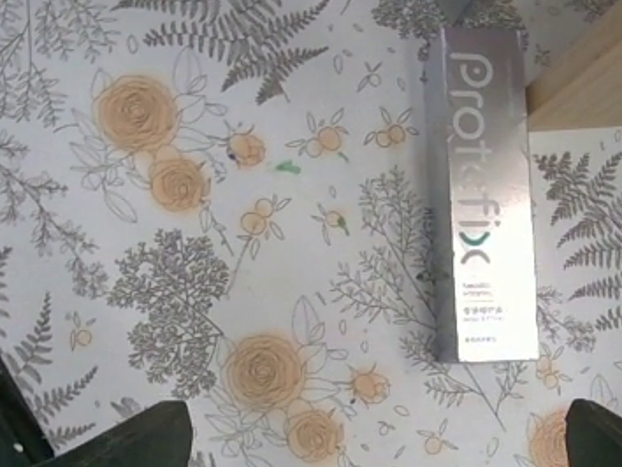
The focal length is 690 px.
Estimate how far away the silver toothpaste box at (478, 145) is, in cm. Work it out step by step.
Physical size ~ 16.6 cm
Endpoints: (474, 29), (488, 361)
Size in pixels = sqrt((488 - 474)**2 + (361 - 29)**2) = 332 px
Distance = focal length * physical size / size in pixels = 690 * 16.6 / 332 = 34.5 cm
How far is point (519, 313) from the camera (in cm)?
34.4
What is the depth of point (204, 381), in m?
0.351
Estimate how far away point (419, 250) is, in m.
0.374
